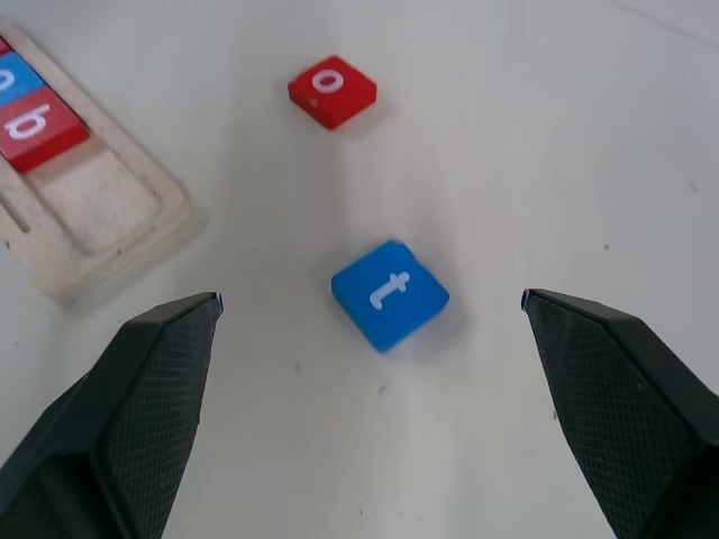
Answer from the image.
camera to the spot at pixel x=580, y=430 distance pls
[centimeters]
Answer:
8.1
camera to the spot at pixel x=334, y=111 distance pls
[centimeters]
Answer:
20.6
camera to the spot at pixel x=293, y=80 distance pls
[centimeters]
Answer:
21.6
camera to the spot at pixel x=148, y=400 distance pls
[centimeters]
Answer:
6.6
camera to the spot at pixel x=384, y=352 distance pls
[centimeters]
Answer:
15.0
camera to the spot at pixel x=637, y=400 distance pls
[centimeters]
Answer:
6.5
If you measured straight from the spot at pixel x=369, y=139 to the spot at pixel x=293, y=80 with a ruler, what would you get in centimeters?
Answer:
5.1
